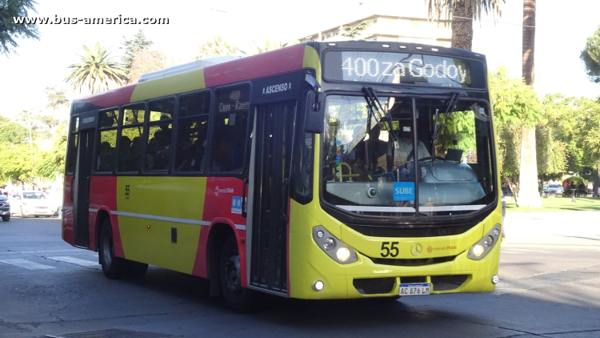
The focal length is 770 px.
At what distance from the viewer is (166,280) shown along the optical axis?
12.6 metres

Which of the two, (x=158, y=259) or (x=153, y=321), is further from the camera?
(x=158, y=259)

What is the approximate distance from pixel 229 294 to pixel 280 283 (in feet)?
4.37

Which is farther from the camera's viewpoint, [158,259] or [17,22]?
[17,22]

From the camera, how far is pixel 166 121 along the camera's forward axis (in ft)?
35.6

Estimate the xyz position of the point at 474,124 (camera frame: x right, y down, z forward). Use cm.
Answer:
(189, -48, 838)

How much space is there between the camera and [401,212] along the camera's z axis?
25.2ft

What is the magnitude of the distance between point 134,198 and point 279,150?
164 inches

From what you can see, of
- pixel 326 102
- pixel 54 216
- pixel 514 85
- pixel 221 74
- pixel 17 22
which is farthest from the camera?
pixel 54 216

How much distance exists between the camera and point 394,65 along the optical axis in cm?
805

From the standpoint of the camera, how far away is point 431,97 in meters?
8.05

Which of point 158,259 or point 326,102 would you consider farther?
point 158,259

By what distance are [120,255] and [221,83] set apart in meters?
4.07

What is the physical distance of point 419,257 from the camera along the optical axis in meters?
7.73

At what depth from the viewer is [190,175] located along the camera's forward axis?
32.9 ft

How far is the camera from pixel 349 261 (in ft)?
24.7

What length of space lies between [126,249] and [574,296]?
658cm

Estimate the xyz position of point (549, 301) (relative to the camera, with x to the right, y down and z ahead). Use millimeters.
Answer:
(3175, 1687, 9828)

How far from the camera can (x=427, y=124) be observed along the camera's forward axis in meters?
7.96

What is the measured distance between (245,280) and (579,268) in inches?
296

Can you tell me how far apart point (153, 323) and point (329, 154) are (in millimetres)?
2820

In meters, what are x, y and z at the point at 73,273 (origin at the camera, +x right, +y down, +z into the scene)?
(-3.95, 1.82, 13.42)

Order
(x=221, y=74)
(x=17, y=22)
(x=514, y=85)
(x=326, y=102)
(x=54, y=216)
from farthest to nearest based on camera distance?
(x=54, y=216), (x=514, y=85), (x=17, y=22), (x=221, y=74), (x=326, y=102)
